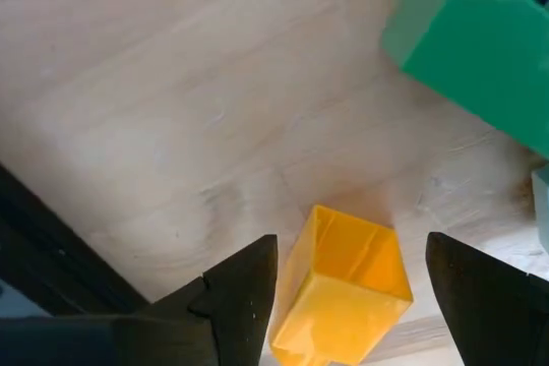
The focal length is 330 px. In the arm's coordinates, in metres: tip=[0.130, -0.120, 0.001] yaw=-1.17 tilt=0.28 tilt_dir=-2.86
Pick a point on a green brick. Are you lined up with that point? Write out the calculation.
Green brick: at (521, 92)
Going straight down, the gripper lands at: (350, 243)
Offset right in the picture ≈ 0.024 m
Offset up in the picture ≈ 0.062 m
Picture right, in the arm's axes = (cos(yaw), sin(yaw)) = (cos(-1.17), sin(-1.17)) = (0.390, -0.921)
Picture up, in the arm's axes = (-sin(yaw), cos(yaw)) = (0.921, 0.390)
Move = offset right × picture right + offset up × picture up = 0.024 × (0.390, -0.921) + 0.062 × (0.921, 0.390) = (0.066, 0.002) m
Goal = tip + move = (0.130, -0.120) + (0.066, 0.002) = (0.196, -0.118) m
Length of the move = √(0.066² + 0.002²) = 0.066 m
Lined up (within 0.02 m)? 0.066 ≥ 0.02, so no
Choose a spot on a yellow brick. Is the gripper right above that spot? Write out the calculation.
Yellow brick: at (342, 277)
Going straight down, the gripper lands at: (350, 243)
Offset right in the picture ≈ -0.003 m
Offset up in the picture ≈ 0.013 m (measured in the arm's xy plane; from this camera angle, the point appears below the landing spot)
Picture right, in the arm's axes = (cos(yaw), sin(yaw)) = (cos(-1.17), sin(-1.17)) = (0.390, -0.921)
Picture up, in the arm's axes = (-sin(yaw), cos(yaw)) = (0.921, 0.390)
Move = offset right × picture right + offset up × picture up = -0.003 × (0.390, -0.921) + 0.013 × (0.921, 0.390) = (0.011, 0.008) m
Goal = tip + move = (0.130, -0.120) + (0.011, 0.008) = (0.141, -0.112) m
Length of the move = √(0.011² + 0.008²) = 0.014 m
Lined up (within 0.02 m)? 0.014 < 0.02, so yes
